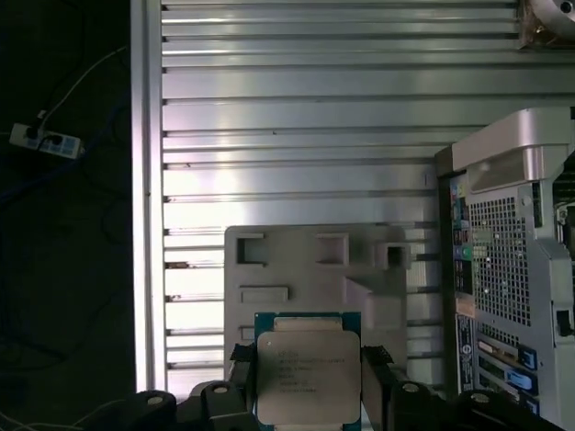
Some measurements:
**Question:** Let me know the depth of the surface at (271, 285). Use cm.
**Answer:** Roughly 42.8 centimetres.

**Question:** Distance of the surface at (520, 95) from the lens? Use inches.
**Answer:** The depth is 18.0 inches.

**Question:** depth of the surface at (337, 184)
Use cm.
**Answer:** The depth is 44.3 centimetres.

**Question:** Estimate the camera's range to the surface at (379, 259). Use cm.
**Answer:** Roughly 40.8 centimetres from the viewpoint.

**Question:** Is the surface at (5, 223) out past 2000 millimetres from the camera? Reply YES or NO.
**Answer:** NO

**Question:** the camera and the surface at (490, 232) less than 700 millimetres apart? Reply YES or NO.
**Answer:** YES

